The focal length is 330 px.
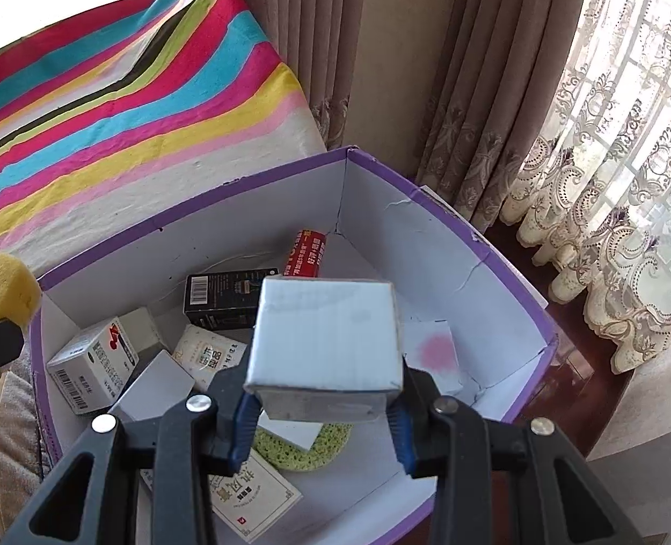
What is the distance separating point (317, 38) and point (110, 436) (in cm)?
65.4

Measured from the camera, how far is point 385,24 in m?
0.57

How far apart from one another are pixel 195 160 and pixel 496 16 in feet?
2.43

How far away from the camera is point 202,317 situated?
25.8cm

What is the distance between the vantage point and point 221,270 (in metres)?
0.30

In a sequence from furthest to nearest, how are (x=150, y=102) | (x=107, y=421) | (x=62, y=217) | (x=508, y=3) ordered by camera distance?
(x=508, y=3)
(x=150, y=102)
(x=62, y=217)
(x=107, y=421)

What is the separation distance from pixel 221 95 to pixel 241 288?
9.21 inches

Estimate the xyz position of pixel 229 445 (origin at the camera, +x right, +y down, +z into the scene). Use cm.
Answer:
(-2.4, 4.1, 6.7)

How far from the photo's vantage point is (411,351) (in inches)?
10.05

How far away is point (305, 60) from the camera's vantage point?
0.52m

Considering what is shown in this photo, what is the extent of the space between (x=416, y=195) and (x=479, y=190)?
2.305 ft

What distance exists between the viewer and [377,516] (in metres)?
0.16

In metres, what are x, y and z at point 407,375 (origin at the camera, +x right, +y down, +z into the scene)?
(0.021, 0.030, 0.091)

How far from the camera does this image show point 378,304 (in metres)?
0.09

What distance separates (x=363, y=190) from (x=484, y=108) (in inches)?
24.53

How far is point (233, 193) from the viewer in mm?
243

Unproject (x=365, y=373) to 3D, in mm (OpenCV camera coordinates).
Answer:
(7, 24, 76)

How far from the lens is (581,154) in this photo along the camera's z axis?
643mm

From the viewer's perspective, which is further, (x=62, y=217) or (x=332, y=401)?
(x=62, y=217)

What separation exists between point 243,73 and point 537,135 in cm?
72.3

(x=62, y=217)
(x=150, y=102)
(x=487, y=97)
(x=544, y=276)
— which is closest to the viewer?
(x=62, y=217)

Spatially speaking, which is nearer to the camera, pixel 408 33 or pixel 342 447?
pixel 342 447
